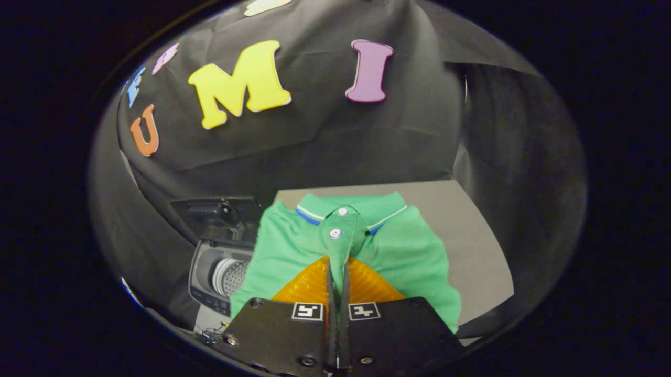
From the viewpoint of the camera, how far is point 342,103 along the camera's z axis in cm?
52.2

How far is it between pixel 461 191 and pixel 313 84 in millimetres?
549

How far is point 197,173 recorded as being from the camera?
0.614m

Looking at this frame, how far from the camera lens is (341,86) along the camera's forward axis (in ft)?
1.517

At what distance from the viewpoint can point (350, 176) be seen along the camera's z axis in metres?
0.786

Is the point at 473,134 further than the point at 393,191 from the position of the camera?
Yes

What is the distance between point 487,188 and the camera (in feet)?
1.411

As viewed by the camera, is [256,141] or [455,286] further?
[256,141]

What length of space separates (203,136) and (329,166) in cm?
57.1

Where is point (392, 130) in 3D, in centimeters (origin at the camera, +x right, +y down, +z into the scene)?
(21.7, -30.5, 63.6)

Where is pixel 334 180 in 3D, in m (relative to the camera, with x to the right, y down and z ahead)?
(-0.027, -0.077, 0.795)

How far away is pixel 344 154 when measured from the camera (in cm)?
69.4

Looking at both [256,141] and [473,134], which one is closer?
[473,134]

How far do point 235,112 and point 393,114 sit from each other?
0.583 m

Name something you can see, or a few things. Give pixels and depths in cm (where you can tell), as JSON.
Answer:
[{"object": "green polo shirt", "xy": [398, 251]}, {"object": "small washing machine", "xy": [209, 277], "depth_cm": 42.7}, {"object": "grey table", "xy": [472, 241], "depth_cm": 20.9}]

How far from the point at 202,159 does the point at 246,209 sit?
0.481 meters

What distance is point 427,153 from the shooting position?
0.629m

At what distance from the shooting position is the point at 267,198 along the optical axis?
2.661 ft
